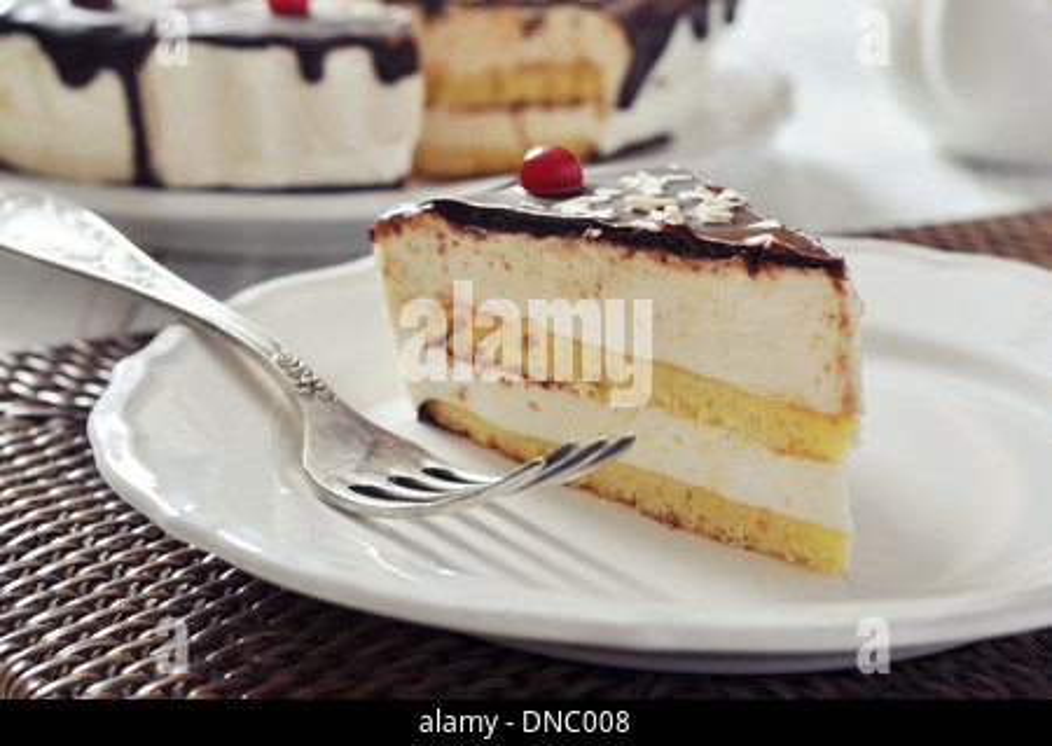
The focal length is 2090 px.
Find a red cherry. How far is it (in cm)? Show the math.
Pixel: (550, 171)
Edges: (520, 169), (583, 174)
Span in the image = √((583 − 520)² + (174 − 169)²) = 63 px
Actual span ≈ 1.2 cm
Depth = focal length × actual span ÷ span in the image = 2090 × 1.2 ÷ 63 = 39.8 cm
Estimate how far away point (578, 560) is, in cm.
36.5
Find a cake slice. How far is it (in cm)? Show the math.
Pixel: (639, 349)
Edges: (372, 232), (854, 443)
Span in the image = √((854 − 372)² + (443 − 232)²) = 526 px
Actual span ≈ 9.8 cm
Depth = focal length × actual span ÷ span in the image = 2090 × 9.8 ÷ 526 = 38.9 cm
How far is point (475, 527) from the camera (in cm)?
36.7
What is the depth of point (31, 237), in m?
0.427
